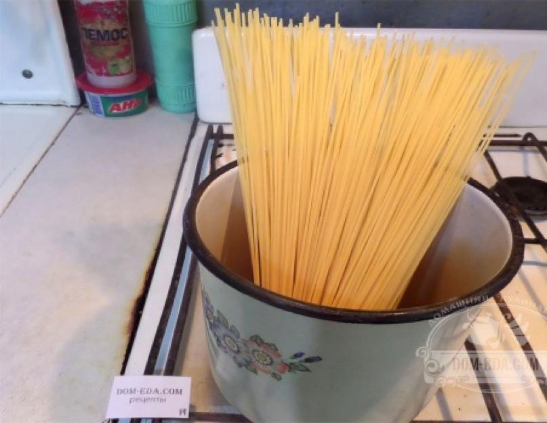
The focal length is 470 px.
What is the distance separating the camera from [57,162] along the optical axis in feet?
1.96

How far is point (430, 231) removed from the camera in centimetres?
29

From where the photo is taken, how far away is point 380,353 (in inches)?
9.4

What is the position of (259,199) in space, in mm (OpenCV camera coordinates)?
(-8, -7, 287)

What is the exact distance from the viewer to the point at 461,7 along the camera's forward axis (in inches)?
25.3

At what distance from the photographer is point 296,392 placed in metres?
0.27

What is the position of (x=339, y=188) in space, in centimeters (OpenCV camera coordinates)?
(4, -1, 27)

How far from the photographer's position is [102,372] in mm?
354

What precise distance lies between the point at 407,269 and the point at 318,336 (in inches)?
3.6

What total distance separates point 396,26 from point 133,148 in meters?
0.40

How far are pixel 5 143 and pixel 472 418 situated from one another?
63cm

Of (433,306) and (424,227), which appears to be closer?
(433,306)

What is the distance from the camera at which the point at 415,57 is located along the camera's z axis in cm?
26

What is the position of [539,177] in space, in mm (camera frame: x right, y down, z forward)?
(316, -40, 563)

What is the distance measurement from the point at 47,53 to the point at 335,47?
564 millimetres

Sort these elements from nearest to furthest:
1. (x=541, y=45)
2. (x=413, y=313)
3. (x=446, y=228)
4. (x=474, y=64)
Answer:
(x=413, y=313), (x=474, y=64), (x=446, y=228), (x=541, y=45)

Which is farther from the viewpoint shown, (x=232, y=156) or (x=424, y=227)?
(x=232, y=156)

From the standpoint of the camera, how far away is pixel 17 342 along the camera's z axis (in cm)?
38

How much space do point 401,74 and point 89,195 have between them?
1.31 feet

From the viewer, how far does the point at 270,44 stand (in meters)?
0.27

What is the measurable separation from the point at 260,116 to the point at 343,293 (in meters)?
0.12

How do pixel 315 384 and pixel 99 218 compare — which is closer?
pixel 315 384

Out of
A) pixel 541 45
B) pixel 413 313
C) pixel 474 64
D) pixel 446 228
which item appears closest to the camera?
pixel 413 313
